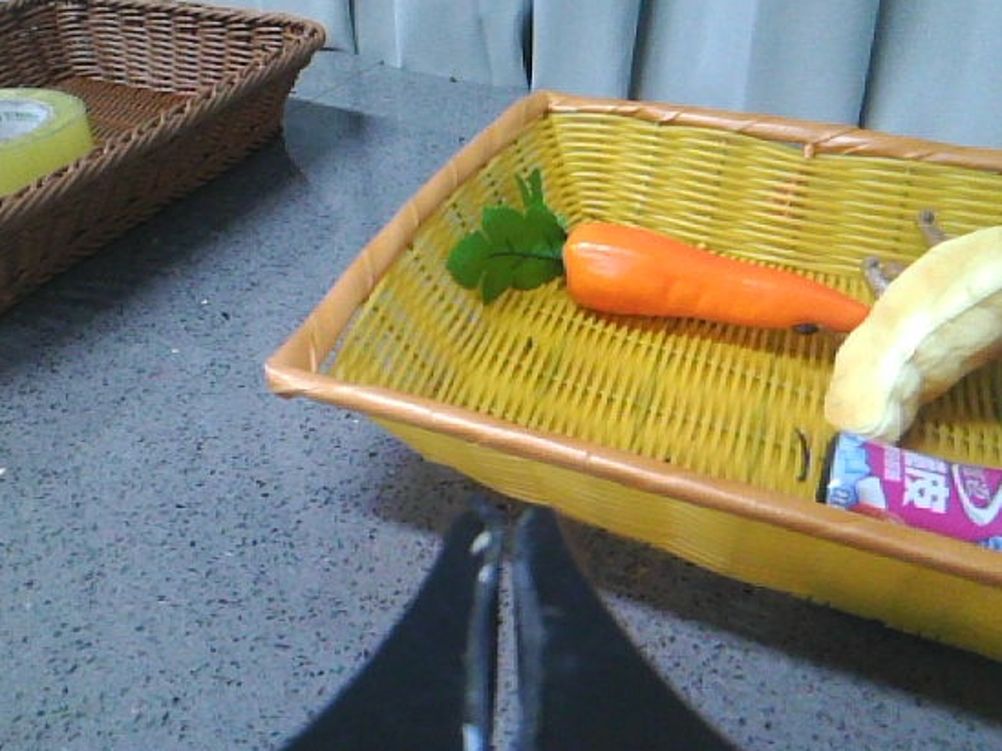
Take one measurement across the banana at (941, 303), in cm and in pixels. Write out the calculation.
True size: about 4.9 cm
Edge pixels: (914, 264), (982, 361)
Apparent size = sqrt((982 - 914)^2 + (361 - 264)^2) = 118 px
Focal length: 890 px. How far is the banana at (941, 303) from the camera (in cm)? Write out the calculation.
Distance from the camera = focal length * true size / apparent size = 890 * 4.9 / 118 = 37.0 cm
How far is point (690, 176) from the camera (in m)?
0.480
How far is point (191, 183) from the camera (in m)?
0.521
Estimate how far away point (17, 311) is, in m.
0.428
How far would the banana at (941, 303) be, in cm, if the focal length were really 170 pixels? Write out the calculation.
Distance from the camera = focal length * true size / apparent size = 170 * 4.9 / 118 = 7.1 cm
